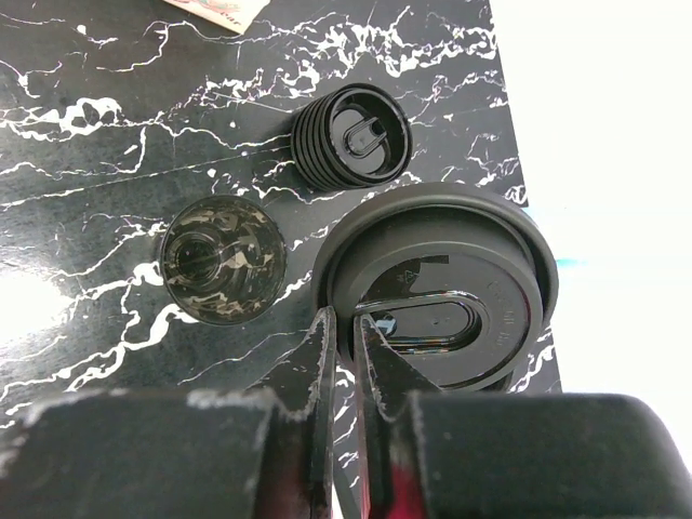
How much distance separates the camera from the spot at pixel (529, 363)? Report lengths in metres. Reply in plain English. About 0.640 m.
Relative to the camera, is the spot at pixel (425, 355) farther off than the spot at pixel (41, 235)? no
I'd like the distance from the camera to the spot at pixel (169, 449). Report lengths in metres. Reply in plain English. Its depth is about 0.031 m.
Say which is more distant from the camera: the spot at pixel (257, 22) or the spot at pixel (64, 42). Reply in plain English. I think the spot at pixel (257, 22).
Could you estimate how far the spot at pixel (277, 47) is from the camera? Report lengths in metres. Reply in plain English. It's 0.401 m away.
